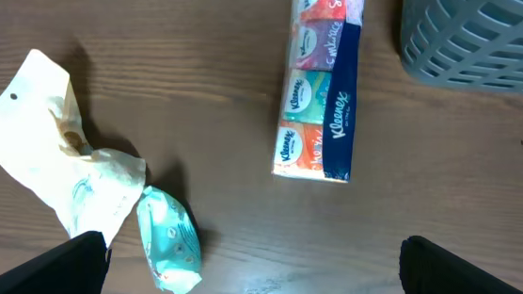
### I need the distance between the fingertips and the cream paper packet near (x=45, y=151). Answer in centimeters.
Looks like 34.8 cm.

### In which lateral direction, left or right, does the pack near (x=319, y=85) sit relative to the gripper?
right

### Is the gripper currently to the right of the small teal packet near (x=168, y=240), so that it must move left?
Yes.

### Measured only along the gripper's pointing direction, how far away from the fingertips is the pack near (x=319, y=85) (centimeters)?
The pack near (x=319, y=85): 22.0 cm.

### How far to go forward till I'm level with the small teal packet near (x=168, y=240) (centimeters)?
I'd say 16.8 cm.

